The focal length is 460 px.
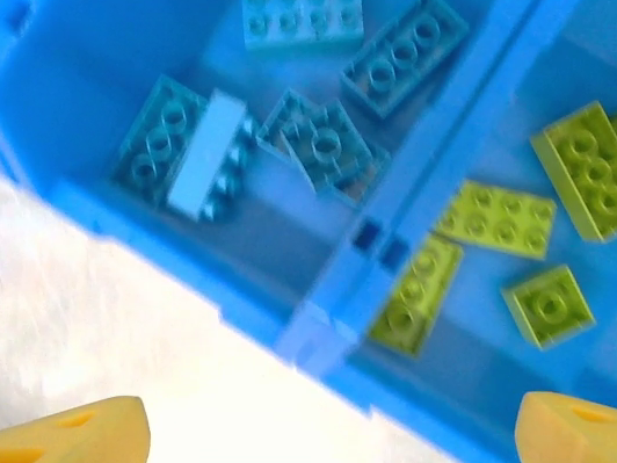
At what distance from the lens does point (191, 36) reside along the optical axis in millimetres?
250

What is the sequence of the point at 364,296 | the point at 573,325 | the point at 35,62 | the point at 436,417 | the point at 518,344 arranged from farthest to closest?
1. the point at 518,344
2. the point at 573,325
3. the point at 436,417
4. the point at 35,62
5. the point at 364,296

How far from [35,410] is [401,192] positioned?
0.261 meters

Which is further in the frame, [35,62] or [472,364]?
[472,364]

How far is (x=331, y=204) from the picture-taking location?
259mm

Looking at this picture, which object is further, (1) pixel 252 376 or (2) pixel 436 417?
(1) pixel 252 376

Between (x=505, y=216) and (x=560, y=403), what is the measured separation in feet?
0.577

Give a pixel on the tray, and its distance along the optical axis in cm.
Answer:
[307, 327], 16.1 cm

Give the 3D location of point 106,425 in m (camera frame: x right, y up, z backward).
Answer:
(-0.035, -0.033, -0.078)

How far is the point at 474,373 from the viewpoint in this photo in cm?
25.1

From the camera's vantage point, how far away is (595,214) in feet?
0.760

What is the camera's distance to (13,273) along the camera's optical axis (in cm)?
27.7

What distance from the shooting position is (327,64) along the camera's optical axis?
0.260 meters

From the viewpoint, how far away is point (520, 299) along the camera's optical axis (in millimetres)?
234

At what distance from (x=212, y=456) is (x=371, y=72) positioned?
0.770 feet

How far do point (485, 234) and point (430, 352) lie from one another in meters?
0.072

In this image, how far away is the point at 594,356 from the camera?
0.244 meters

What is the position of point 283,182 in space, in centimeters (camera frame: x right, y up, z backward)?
(-1.4, 2.8, -26.2)
